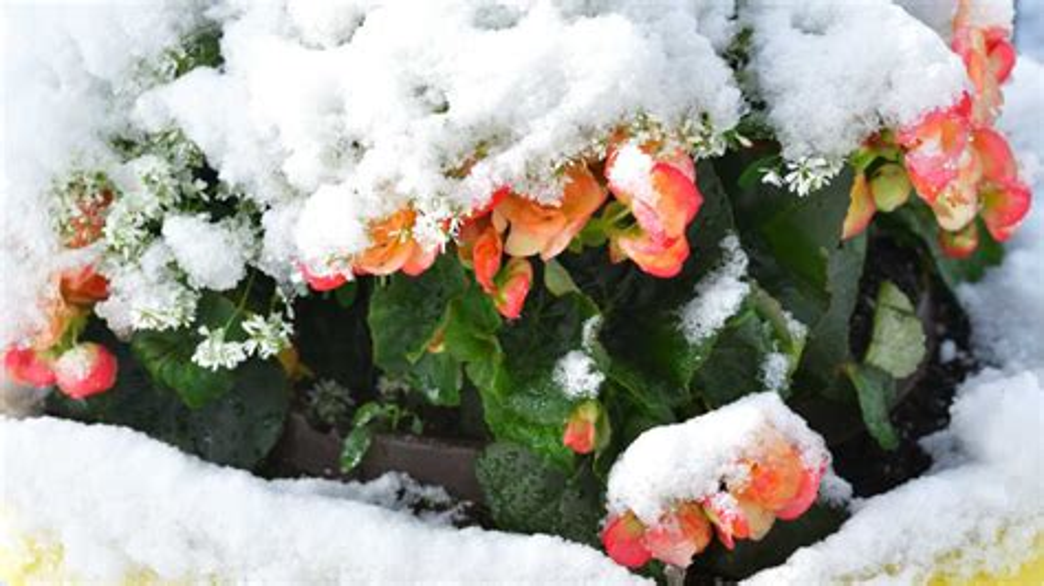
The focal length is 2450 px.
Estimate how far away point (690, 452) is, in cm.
107.5
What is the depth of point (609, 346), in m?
1.16
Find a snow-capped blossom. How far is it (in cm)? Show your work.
Position in the image: (712, 479)
Opposite edges: (604, 532), (818, 437)
Span in pixels = √((818 − 604)² + (532 − 437)²) = 234 px
True span ≈ 10.3 cm
Distance = focal length × true span / span in pixels = 2450 × 10.3 / 234 = 107.8 cm
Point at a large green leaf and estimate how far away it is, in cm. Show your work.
Position in the image: (201, 426)
Opposite edges: (51, 397), (283, 419)
Span in pixels = √((283 − 51)² + (419 − 397)²) = 233 px
True span ≈ 12.0 cm
Distance = focal length × true span / span in pixels = 2450 × 12.0 / 233 = 126.2 cm
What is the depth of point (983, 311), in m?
1.36
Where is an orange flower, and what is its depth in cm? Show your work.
Position in the image: (653, 205)
Opposite edges: (646, 146), (661, 276)
Span in pixels = √((661 − 646)² + (276 − 146)²) = 131 px
True span ≈ 5.6 cm
Distance = focal length × true span / span in pixels = 2450 × 5.6 / 131 = 104.7 cm
